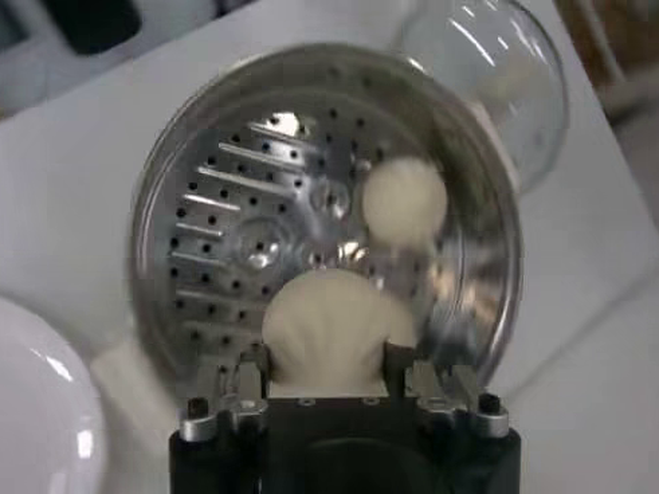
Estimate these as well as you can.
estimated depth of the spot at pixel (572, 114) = 26 inches
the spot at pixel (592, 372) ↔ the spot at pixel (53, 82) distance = 43 inches
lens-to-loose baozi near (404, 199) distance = 14 inches
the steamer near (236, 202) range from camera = 14 inches
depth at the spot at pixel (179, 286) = 13 inches
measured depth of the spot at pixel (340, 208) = 15 inches
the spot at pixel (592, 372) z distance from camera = 23 inches
